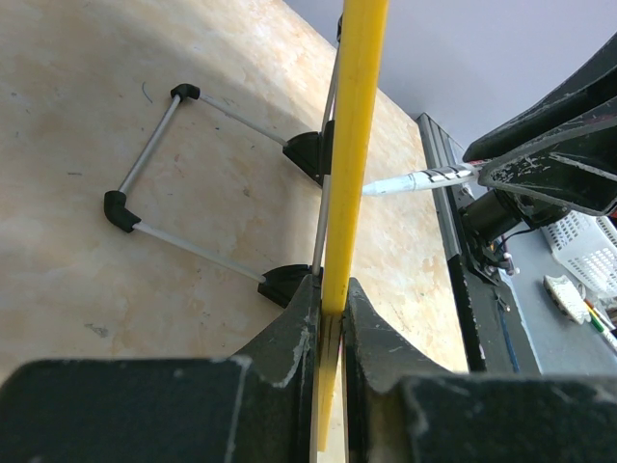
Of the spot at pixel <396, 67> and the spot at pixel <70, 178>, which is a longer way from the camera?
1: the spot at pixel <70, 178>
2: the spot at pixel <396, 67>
2: the spot at pixel <396, 67>
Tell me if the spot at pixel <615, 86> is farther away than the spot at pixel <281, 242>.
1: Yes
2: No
2: No
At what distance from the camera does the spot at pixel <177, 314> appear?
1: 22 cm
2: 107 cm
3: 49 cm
1: 22 cm
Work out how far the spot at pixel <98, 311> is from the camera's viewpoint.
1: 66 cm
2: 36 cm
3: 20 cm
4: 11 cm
3: 20 cm
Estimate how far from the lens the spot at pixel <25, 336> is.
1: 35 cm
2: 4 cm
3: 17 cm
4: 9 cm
3: 17 cm
